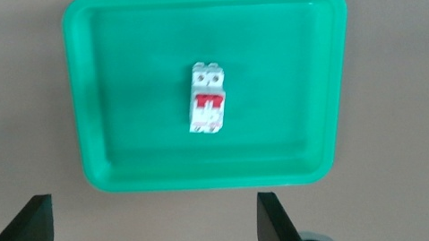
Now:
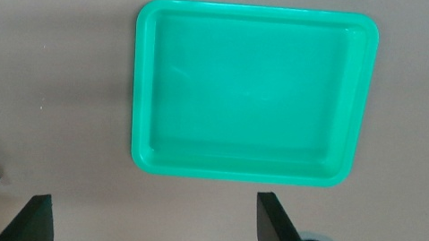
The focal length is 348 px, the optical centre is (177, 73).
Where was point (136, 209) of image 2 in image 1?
[104, 229]
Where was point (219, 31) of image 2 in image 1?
[164, 23]
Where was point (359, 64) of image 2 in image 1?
[329, 42]
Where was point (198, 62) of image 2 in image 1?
[145, 61]
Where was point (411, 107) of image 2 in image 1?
[395, 83]
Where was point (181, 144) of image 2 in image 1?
[141, 154]
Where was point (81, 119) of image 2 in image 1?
[26, 140]
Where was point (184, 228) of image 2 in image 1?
out of view
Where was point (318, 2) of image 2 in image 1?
out of view
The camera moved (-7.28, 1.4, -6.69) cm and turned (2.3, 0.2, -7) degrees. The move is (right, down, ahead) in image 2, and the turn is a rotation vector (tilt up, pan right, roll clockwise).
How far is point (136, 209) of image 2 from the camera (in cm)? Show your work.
Same point in image 1: (104, 229)
Lens distortion: small
Corrected for the turn = (104, 229) rotated by (-2.3, -0.2, 7) degrees = (82, 236)
Shift in x = 82 − 136 = -54 px
Pixels from centre = 82 − 177 = -95 px
Depth = (focal length × move right − pixels from centre × move ahead) ÷ shift = (348 × (-7.28) − (-95) × (-6.69)) ÷ (-54) = (-2533.44 − 635.55) ÷ (-54) = -3168.99 ÷ (-54) = 58.7 cm
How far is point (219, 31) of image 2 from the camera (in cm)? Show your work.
Same point in image 1: (164, 23)
Lens distortion: small
Corrected for the turn = (164, 23) rotated by (-2.3, -0.2, 7) degrees = (168, 36)
Shift in x = 168 − 219 = -51 px
Pixels from centre = 168 − 177 = -9 px
Depth = (focal length × move right − pixels from centre × move ahead) ÷ shift = (348 × (-7.28) − (-9) × (-6.69)) ÷ (-51) = (-2533.44 − 60.21) ÷ (-51) = -2593.65 ÷ (-51) = 50.9 cm
